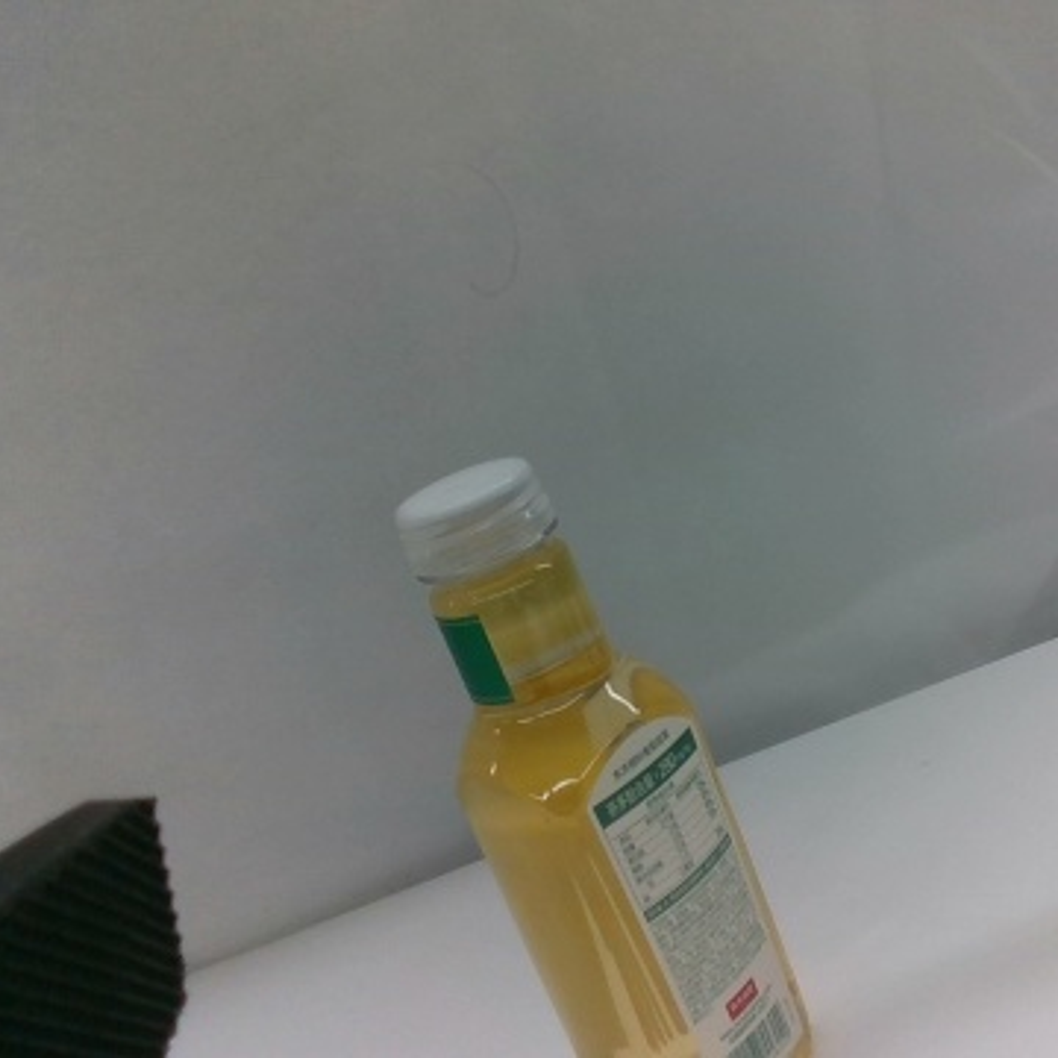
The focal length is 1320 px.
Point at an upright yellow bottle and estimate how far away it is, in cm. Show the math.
Position in the image: (609, 839)
Edge pixels: (474, 828), (703, 736)
Size in the image = sqrt((703 - 474)^2 + (828 - 736)^2) = 247 px
Real size: about 6.7 cm
Distance = focal length * real size / size in the image = 1320 * 6.7 / 247 = 35.8 cm
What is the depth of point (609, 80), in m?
0.537
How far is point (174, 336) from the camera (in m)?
0.529
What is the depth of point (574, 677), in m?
0.348
